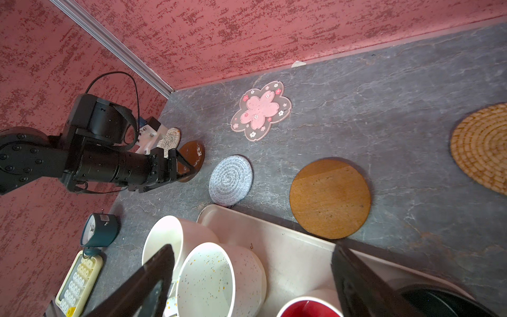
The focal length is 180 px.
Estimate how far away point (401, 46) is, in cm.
30.8
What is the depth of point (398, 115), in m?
0.266
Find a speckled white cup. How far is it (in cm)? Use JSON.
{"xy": [220, 287], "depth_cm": 27.8}
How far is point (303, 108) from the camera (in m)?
0.361
